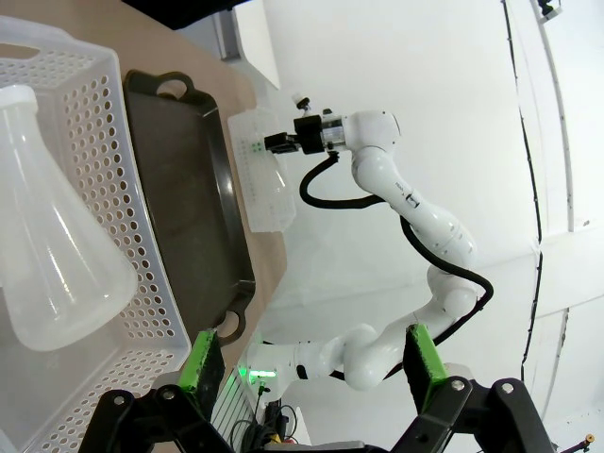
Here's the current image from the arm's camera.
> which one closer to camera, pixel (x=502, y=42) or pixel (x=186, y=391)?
Comparing pixel (x=502, y=42) and pixel (x=186, y=391), the smaller distance from the camera belongs to pixel (x=186, y=391).
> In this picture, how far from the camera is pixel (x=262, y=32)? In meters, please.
Measured from the camera, pixel (x=262, y=32) is 1.25 m away.
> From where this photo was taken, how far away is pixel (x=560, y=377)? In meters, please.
The z-distance from the camera to pixel (x=560, y=377) is 1.87 m.
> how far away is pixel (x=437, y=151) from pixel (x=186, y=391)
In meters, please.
Pixel (x=186, y=391) and pixel (x=437, y=151) are 1.69 m apart.
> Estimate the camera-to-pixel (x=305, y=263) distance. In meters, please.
Pixel (x=305, y=263) appears at a camera distance of 1.83 m.
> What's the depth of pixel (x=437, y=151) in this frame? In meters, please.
Pixel (x=437, y=151) is at a depth of 1.56 m.
